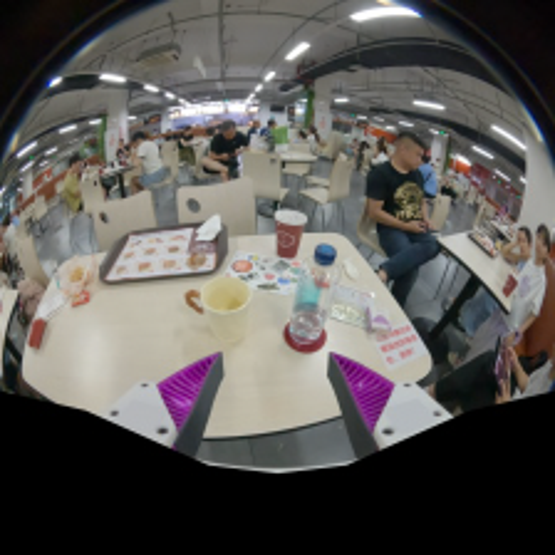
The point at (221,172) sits 230.0 cm from the camera.
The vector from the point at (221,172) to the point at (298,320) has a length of 244.7 cm.
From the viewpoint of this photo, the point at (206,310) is 35.6 cm away.
